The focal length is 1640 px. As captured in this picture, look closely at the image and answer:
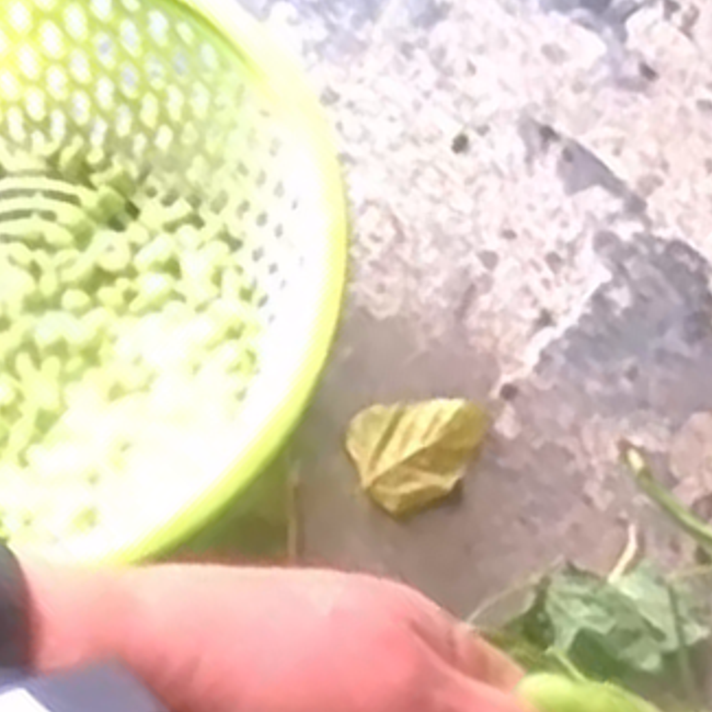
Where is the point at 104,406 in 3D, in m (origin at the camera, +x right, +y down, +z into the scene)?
(-0.108, 0.022, 0.703)

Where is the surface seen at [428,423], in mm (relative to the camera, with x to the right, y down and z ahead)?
(31, 30, 717)

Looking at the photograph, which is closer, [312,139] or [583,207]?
[312,139]

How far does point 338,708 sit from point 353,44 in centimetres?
50.0

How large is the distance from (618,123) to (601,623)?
0.799 ft

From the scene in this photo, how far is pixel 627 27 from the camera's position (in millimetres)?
785

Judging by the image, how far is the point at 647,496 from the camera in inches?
28.06

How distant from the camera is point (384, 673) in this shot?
345mm

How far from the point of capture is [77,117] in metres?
0.755

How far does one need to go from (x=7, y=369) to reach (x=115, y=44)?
0.493 feet

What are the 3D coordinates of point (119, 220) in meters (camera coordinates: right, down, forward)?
(-0.107, -0.061, 0.744)

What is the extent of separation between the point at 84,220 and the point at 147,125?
0.170ft

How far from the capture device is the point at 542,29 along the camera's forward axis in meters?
0.785

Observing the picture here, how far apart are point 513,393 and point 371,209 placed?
4.31 inches

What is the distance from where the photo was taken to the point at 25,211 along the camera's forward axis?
0.747 m

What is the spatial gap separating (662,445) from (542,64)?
19.2 centimetres

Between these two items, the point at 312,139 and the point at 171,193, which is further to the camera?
the point at 171,193

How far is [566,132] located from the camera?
76.9 cm

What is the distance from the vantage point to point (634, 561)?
0.709 metres

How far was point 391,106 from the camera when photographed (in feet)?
2.543
